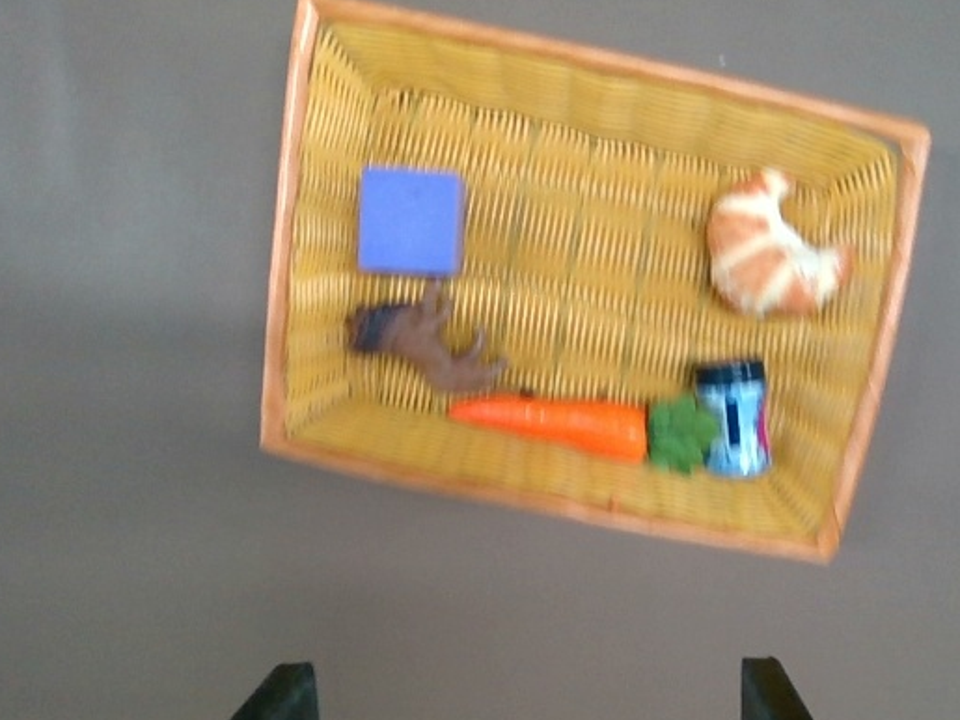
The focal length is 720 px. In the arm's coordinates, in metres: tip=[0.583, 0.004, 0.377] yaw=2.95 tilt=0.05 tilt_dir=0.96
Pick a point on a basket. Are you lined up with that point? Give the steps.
Basket: at (595, 157)
Spot straight below the gripper: (570, 411)
Error right in the image: about 0.019 m
Error up in the image: about 0.175 m
Image right, in the arm's axes = (cos(yaw), sin(yaw)) = (cos(2.95), sin(2.95)) = (-0.982, 0.190)
Image up, in the arm's axes = (-sin(yaw), cos(yaw)) = (-0.190, -0.982)
Move = error right * image right + error up * image up = 0.019 * (-0.982, 0.190) + 0.175 * (-0.190, -0.982) = (-0.052, -0.168) m
Target = tip + move = (0.583, 0.004) + (-0.052, -0.168) = (0.531, -0.164) m
Length of the move = sqrt((-0.052)^2 + (-0.168)^2) = 0.176 m
Lined up (within 0.02 m)? 0.176 >= 0.02, so no
